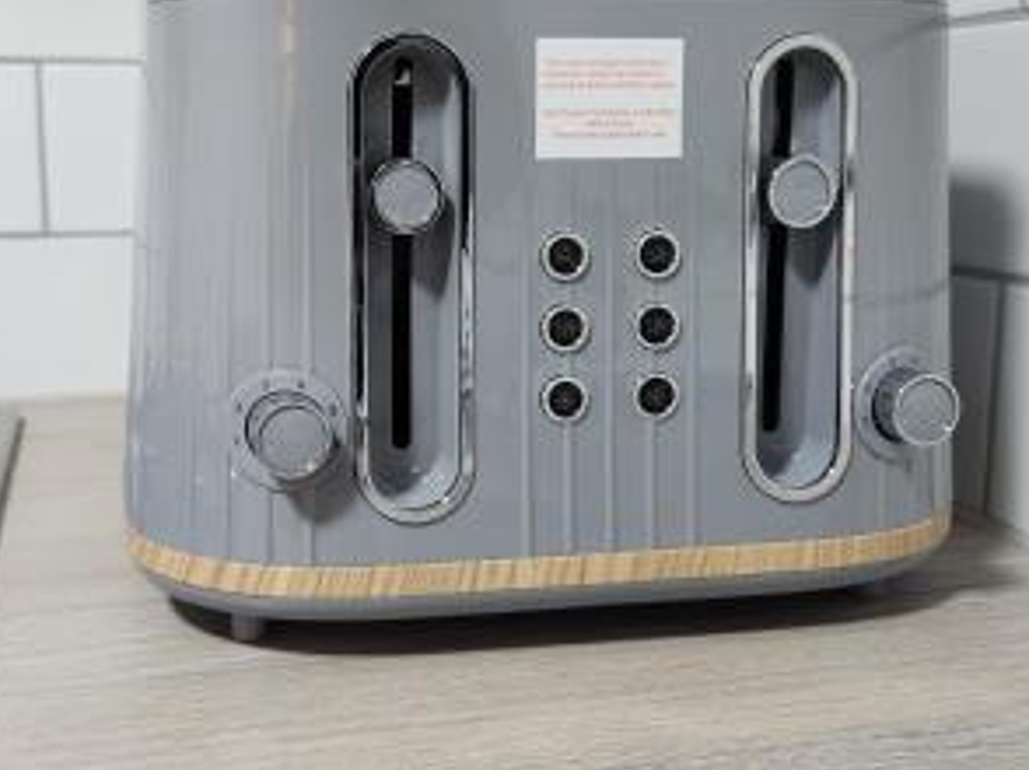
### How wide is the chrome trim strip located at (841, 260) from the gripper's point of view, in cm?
About 3.6 cm

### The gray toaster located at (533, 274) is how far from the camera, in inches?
About 23.0 in

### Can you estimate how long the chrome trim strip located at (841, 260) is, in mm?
About 160 mm

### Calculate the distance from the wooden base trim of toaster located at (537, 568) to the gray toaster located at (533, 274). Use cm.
About 9.9 cm

